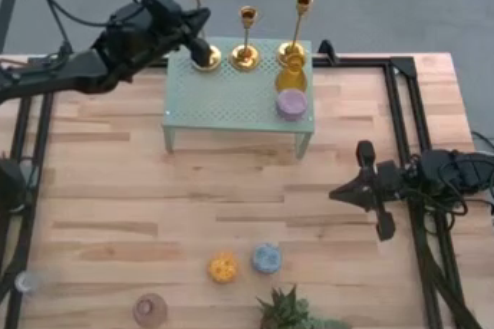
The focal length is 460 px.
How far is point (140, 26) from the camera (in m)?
0.752
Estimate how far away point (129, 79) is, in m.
0.861
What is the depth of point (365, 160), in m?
0.910
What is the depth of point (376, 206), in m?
0.859
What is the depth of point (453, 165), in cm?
78.0
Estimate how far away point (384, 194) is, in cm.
85.1
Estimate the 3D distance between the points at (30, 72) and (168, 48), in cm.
24.9
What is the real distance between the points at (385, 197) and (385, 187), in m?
0.042
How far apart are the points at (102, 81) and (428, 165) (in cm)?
58.2
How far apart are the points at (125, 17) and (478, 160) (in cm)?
69.3
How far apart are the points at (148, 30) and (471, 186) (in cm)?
65.8
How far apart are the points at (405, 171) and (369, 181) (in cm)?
6.8
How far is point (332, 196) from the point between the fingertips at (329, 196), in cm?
0.8
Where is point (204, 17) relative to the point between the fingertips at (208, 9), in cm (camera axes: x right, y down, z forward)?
-0.8, 2.0, -1.1
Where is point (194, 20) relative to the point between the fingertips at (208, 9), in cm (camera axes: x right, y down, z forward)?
-2.7, 3.1, -3.4
